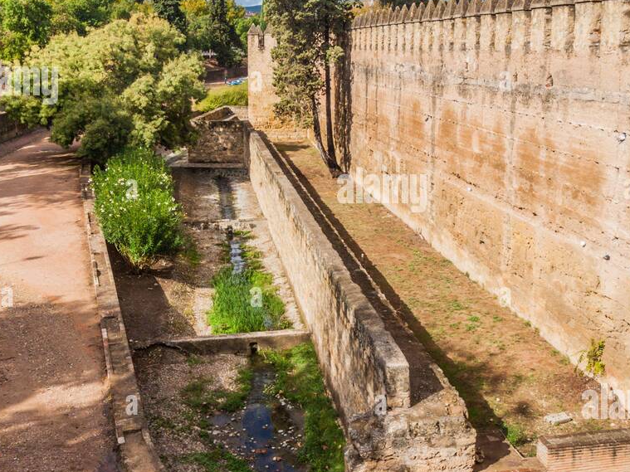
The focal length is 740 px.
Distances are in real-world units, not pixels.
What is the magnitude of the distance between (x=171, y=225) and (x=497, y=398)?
934 cm

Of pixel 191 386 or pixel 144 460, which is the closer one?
pixel 144 460

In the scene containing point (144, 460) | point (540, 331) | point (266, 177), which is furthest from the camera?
point (266, 177)

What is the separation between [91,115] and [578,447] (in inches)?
757

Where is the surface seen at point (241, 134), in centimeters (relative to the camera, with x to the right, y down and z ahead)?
(-309, -429, 3170)

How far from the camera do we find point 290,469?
9486 mm

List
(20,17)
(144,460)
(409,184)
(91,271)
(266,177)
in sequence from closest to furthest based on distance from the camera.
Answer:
(144,460), (91,271), (409,184), (266,177), (20,17)

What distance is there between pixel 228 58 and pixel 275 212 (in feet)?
143

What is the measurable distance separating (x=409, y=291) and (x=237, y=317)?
3.19m

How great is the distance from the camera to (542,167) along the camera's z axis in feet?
35.5

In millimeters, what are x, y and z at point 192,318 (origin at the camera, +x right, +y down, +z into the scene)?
(-2366, 1596, 14682)

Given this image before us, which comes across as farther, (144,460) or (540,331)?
(540,331)

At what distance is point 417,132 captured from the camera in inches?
677

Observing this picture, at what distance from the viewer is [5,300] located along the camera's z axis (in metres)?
13.0

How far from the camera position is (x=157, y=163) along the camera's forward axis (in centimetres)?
2181

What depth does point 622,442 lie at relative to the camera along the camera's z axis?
722cm

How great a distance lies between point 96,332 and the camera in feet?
38.9

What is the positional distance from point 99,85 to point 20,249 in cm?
915

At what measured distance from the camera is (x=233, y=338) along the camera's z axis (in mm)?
12693

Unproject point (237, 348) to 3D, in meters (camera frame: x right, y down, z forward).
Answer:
(-1.29, 1.91, 12.70)

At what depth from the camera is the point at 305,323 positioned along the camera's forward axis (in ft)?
44.7

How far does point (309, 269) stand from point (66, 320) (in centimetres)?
400
